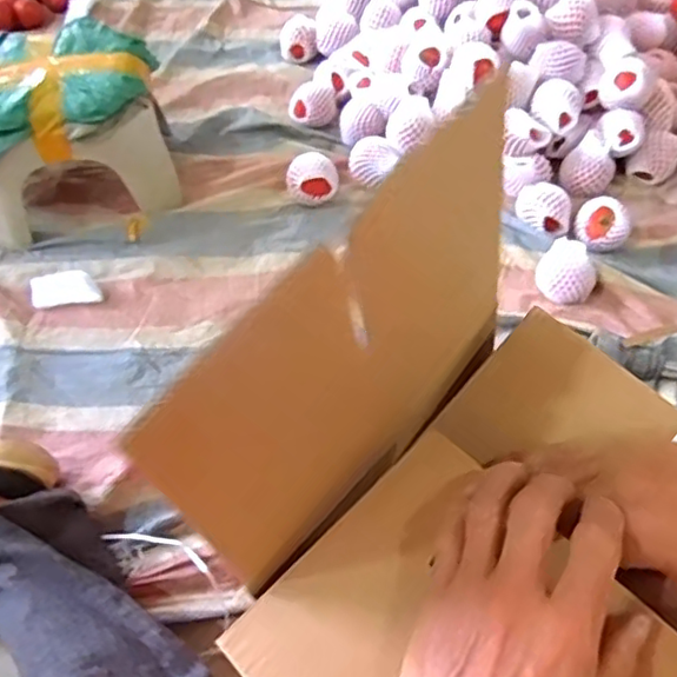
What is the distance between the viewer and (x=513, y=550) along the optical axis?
34.0 centimetres

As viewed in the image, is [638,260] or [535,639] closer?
[535,639]

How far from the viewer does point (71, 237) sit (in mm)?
1078

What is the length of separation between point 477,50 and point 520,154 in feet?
0.623

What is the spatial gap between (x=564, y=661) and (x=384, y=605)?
0.092 meters

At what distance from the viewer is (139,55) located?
3.379 ft

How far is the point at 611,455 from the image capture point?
36.9cm

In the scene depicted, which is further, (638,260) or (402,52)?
(402,52)

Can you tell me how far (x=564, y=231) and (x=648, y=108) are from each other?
0.930 ft

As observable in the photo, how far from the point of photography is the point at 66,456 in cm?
85.2

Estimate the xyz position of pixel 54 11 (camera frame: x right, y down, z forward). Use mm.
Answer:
(-598, -688, 1463)

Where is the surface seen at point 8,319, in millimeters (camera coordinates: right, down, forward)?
(-465, -26, 965)

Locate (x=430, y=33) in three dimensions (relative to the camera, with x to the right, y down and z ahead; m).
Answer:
(0.154, -0.512, 1.179)

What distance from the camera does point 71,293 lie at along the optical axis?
1003mm

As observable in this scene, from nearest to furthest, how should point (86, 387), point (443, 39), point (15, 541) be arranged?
point (15, 541) → point (86, 387) → point (443, 39)

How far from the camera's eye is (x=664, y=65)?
1.147 metres

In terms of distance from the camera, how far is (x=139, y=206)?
3.563ft

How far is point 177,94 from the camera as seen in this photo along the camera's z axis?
1.272 m

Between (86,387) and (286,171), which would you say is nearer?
(86,387)

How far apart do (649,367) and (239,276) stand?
1.921ft

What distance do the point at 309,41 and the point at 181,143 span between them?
0.331 metres

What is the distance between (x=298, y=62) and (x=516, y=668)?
4.099 feet

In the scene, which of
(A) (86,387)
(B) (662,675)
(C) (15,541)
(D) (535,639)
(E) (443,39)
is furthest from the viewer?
(E) (443,39)
